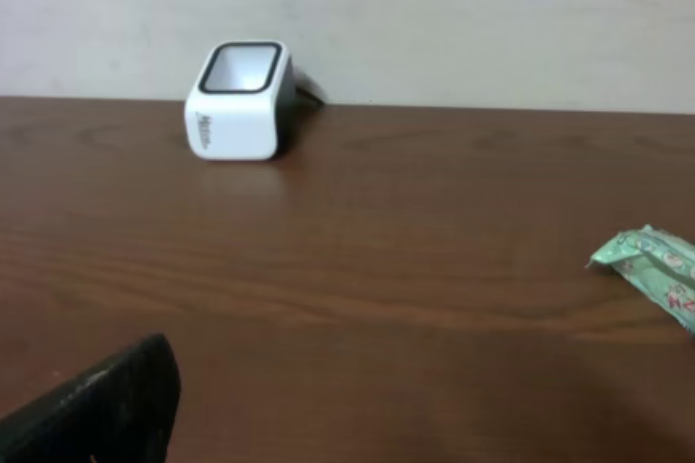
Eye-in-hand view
Does the green packet at x=670, y=269 lie on the left-hand or right-hand side of the gripper? -> right
Robot, how far forward along the approach axis is the green packet at x=670, y=269 from your fingertips, in millimetres? Roughly is fine. Leave out the unit. -> 186
